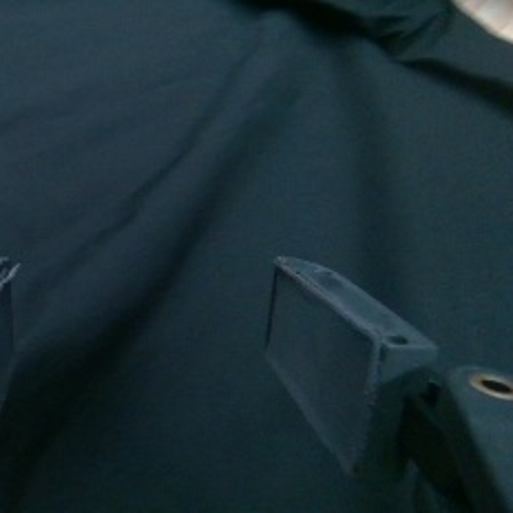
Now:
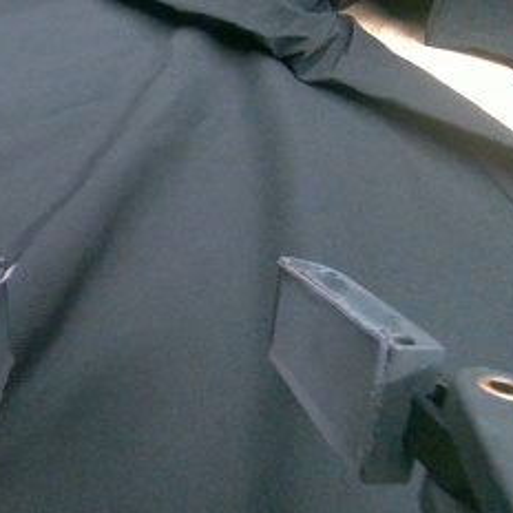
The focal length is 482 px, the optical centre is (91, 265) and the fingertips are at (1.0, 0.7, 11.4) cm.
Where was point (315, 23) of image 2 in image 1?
[413, 3]
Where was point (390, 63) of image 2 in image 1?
[490, 42]
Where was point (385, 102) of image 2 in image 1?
[486, 82]
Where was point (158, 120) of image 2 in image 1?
[252, 97]
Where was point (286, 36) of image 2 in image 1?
[383, 16]
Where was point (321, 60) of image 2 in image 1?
[418, 41]
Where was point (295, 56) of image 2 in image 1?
[391, 36]
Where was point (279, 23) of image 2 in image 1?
[376, 4]
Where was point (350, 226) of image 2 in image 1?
[451, 203]
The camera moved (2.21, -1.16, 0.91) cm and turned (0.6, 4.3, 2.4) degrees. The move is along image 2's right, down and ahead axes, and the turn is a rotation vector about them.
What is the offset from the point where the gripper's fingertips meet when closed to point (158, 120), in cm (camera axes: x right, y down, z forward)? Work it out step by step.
Match in image 1: (252, 97)
Lens distortion: small
Corrected for the turn = (252, 97) rotated by (-0.6, -4.3, -2.4) degrees = (205, 100)
Parallax in x = 205 − 158 = 47 px
Pixels from centre = 205 − 91 = 114 px
Depth = (focal length × move right − pixels from centre × move ahead) / parallax = (482 × 2.21 − 114 × 0.91) / 47 = (1065.22 − 103.74) / 47 = 961.48 / 47 = 20.5 cm
Right of the camera = (x − centre x) × depth / focal length = (158 − 91) × 20.5 / 482 = 2.8 cm
Down from the camera = (y − centre y) × depth / focal length = (120 − 265) × 20.5 / 482 = -6.2 cm
Offset = (right, down, depth) − fingertips = (2.8, -6.2, 20.5) − (1.0, 0.7, 11.4) = (1.8, -6.9, 9.1) cm
Between the fingers? no
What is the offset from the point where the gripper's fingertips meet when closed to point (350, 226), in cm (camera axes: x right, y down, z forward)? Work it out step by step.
Match in image 1: (451, 203)
Lens distortion: small
Corrected for the turn = (451, 203) rotated by (-0.6, -4.3, -2.4) degrees = (395, 198)
Parallax in x = 395 − 350 = 45 px
Pixels from centre = 395 − 91 = 304 px
Depth = (focal length × move right − pixels from centre × move ahead) / parallax = (482 × 2.21 − 304 × 0.91) / 45 = (1065.22 − 276.64) / 45 = 788.58 / 45 = 17.5 cm
Right of the camera = (x − centre x) × depth / focal length = (350 − 91) × 17.5 / 482 = 9.4 cm
Down from the camera = (y − centre y) × depth / focal length = (226 − 265) × 17.5 / 482 = -1.4 cm
Offset = (right, down, depth) − fingertips = (9.4, -1.4, 17.5) − (1.0, 0.7, 11.4) = (8.4, -2.1, 6.1) cm
Between the fingers? no
